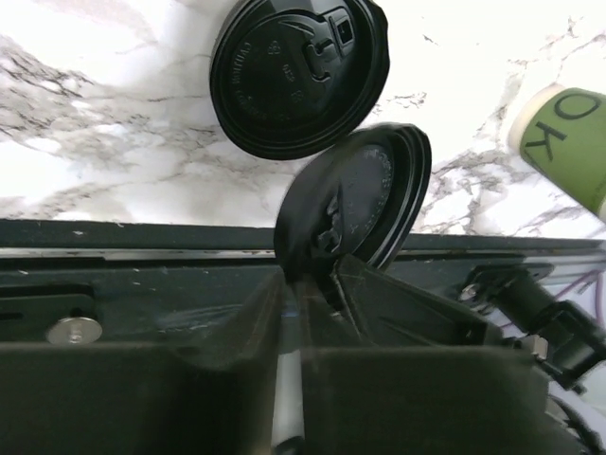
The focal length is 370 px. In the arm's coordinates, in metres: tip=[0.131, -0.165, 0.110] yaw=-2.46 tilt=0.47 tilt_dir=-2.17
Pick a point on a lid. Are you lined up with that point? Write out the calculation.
Lid: at (299, 68)
Spot straight below the gripper: (285, 271)
Offset right in the picture: about 0.044 m
Offset up in the picture: about 0.049 m
Picture right, in the arm's axes = (cos(yaw), sin(yaw)) = (cos(-2.46), sin(-2.46)) = (-0.777, -0.630)
Picture up, in the arm's axes = (-sin(yaw), cos(yaw)) = (0.630, -0.777)
Move = offset right * picture right + offset up * picture up = 0.044 * (-0.777, -0.630) + 0.049 * (0.630, -0.777) = (-0.003, -0.066) m
Target = tip + move = (0.131, -0.165) + (-0.003, -0.066) = (0.128, -0.231) m
Length of the move = sqrt((-0.003)^2 + (-0.066)^2) = 0.066 m
Lined up (within 0.02 m)? 0.066 >= 0.02, so no
